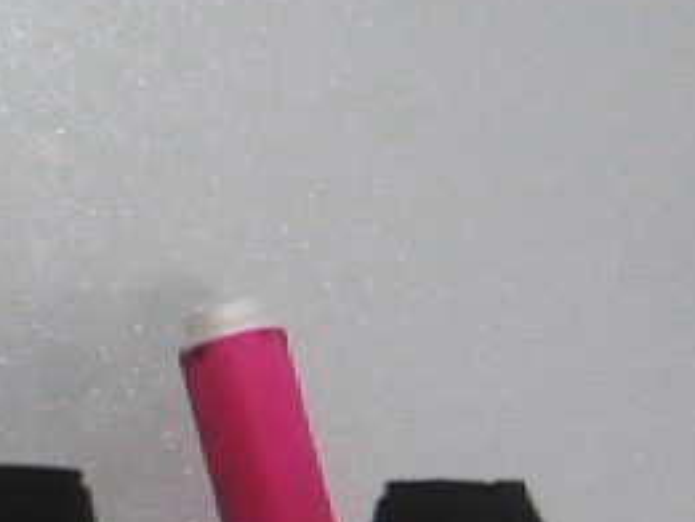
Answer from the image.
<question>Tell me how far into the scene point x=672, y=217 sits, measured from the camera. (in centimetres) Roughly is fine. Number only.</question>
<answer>21</answer>
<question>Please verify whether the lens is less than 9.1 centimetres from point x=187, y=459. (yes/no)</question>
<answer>No.</answer>
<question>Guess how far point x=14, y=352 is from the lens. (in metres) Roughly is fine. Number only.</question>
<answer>0.19</answer>
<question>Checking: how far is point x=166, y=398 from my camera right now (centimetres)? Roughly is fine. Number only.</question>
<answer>19</answer>
